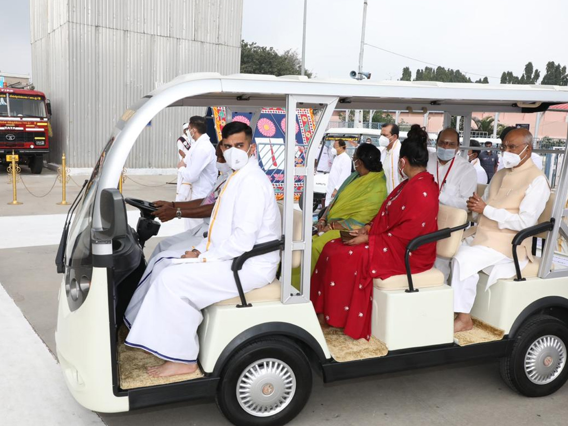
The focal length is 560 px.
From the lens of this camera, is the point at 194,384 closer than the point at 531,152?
Yes

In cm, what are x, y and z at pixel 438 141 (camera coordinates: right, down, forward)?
(144, -67, 520)

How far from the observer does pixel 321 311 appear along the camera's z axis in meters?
4.02

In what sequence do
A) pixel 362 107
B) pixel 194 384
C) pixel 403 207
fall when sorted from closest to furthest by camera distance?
pixel 194 384, pixel 403 207, pixel 362 107

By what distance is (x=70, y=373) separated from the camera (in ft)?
10.1

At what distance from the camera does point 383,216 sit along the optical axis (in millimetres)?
4017

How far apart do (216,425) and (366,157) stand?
94.1 inches

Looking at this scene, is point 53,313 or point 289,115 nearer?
point 289,115

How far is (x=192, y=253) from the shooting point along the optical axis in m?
3.53

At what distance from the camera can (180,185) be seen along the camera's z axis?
278 inches

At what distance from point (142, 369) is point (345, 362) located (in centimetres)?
123

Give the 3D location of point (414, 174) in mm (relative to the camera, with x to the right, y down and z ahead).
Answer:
(924, -273, 3938)

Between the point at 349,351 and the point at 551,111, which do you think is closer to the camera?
the point at 349,351

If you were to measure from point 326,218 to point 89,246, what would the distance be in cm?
237

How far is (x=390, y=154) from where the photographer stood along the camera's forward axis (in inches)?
294

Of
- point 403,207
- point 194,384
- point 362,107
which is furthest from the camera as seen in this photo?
point 362,107

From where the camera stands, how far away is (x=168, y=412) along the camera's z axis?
3638mm

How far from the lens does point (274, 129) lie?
41.0 ft

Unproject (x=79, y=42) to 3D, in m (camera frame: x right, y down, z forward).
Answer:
(-6.34, -5.28, 17.26)

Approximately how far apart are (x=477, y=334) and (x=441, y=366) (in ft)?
2.32

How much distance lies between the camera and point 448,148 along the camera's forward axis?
5090 mm

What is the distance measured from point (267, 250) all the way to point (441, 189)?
8.40ft

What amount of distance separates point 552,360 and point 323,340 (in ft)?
5.92
